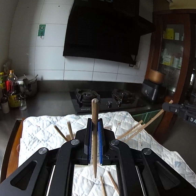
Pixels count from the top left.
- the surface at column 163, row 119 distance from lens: 120 cm
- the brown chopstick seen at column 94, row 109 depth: 11 cm
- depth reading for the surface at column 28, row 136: 41 cm
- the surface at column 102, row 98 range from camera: 106 cm
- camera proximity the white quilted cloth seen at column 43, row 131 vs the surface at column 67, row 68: the white quilted cloth seen at column 43, row 131
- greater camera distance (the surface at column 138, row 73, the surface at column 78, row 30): the surface at column 138, row 73
